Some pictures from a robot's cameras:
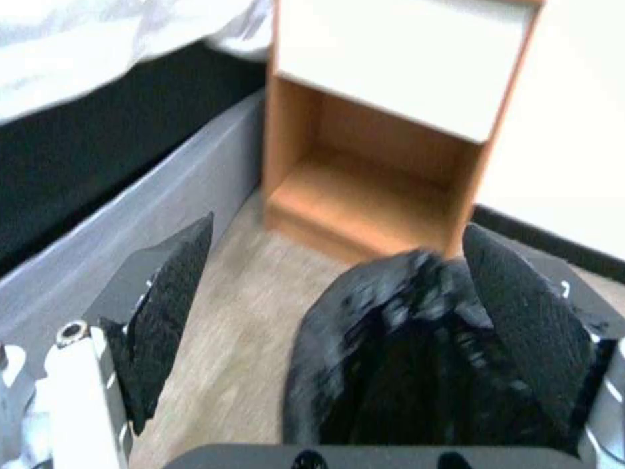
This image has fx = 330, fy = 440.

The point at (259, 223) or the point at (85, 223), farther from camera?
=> The point at (259, 223).
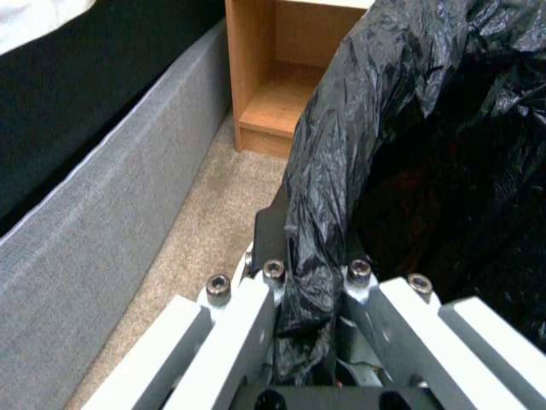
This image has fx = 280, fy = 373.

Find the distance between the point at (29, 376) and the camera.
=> 31.5 centimeters.
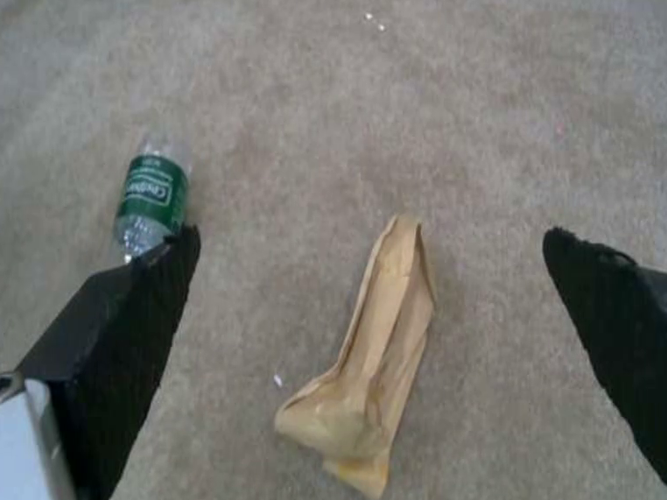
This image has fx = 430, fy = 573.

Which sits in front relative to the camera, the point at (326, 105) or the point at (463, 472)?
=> The point at (463, 472).
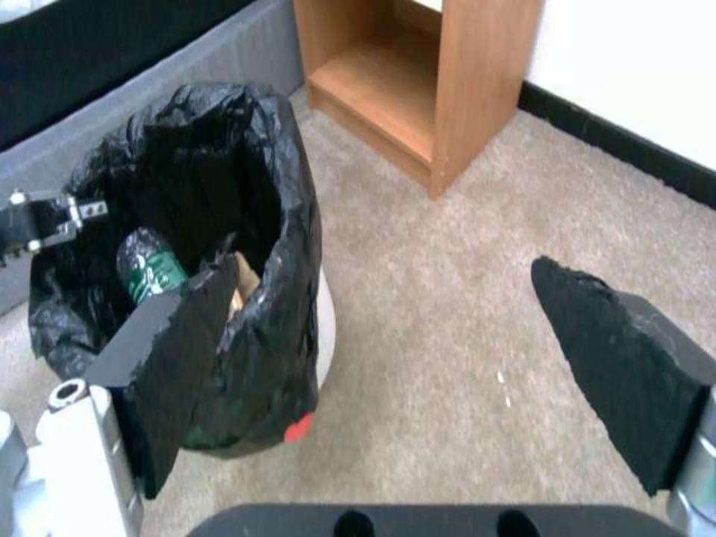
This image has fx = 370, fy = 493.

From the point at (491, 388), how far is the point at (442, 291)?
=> 14.7 centimeters.
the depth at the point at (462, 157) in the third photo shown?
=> 45.6 centimeters.
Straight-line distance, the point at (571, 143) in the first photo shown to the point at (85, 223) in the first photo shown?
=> 95.0 centimeters.
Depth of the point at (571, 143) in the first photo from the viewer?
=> 74.0 centimeters.
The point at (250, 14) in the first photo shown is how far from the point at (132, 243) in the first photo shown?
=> 32.1 centimeters.
